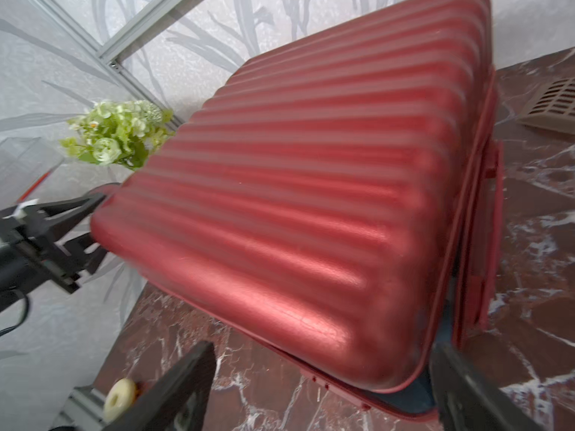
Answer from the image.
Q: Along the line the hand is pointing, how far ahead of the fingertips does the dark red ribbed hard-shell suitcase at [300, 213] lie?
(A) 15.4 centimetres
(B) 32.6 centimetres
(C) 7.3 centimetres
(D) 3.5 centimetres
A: C
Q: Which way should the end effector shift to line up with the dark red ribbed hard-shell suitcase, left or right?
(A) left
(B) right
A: A
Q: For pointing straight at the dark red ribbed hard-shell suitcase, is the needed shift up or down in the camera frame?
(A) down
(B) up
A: B
